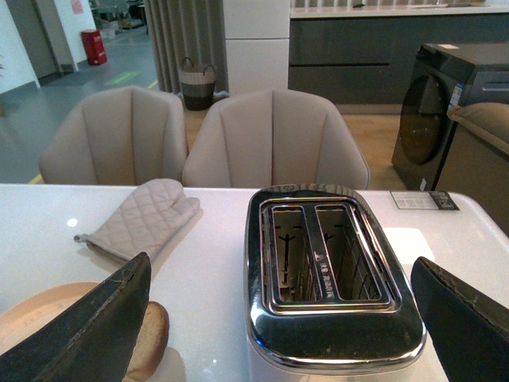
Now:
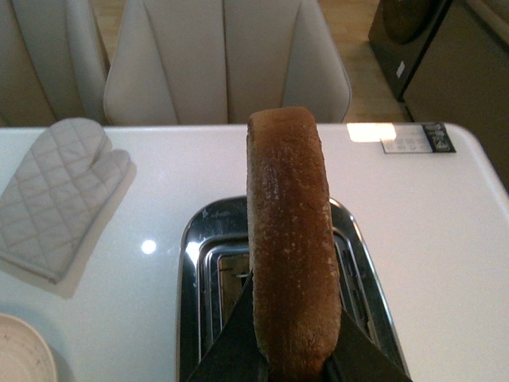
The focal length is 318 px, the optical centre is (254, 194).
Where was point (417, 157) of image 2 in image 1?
[426, 211]
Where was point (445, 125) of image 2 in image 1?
[449, 193]
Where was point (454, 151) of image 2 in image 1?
[458, 209]
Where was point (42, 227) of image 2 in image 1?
[136, 235]
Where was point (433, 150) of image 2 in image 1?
[440, 208]
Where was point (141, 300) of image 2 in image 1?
[201, 292]
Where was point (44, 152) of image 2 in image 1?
[141, 195]
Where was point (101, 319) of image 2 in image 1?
[170, 301]
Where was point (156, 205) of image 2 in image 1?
[216, 234]
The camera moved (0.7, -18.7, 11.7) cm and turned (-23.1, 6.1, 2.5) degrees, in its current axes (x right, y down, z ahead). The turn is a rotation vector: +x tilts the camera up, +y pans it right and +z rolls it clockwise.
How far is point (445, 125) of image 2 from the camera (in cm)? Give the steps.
Match in image 1: (449, 193)
Lens distortion: small
With the camera's turn undone = (449, 193) rotated by (23.1, -6.1, -2.5) degrees = (417, 53)
Disparity in y = 53 - 125 = -72 px
Pixels from centre = 53 - 194 = -141 px
Depth = (focal length * move down - pixels from centre * move ahead) / disparity = (318 * (-18.7) - (-141) * 11.7) / (-72) = (-5946.6 - (-1649.7)) / (-72) = -4296.9 / (-72) = 59.7 cm
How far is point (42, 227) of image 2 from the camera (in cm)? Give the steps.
Match in image 1: (136, 235)
Lens distortion: small
With the camera's turn undone = (136, 235) rotated by (23.1, -6.1, -2.5) degrees = (91, 109)
Disparity in y = 109 - 227 = -118 px
Pixels from centre = 109 - 194 = -85 px
Depth = (focal length * move down - pixels from centre * move ahead) / disparity = (318 * (-18.7) - (-85) * 11.7) / (-118) = (-5946.6 - (-994.5)) / (-118) = -4952.1 / (-118) = 42.0 cm
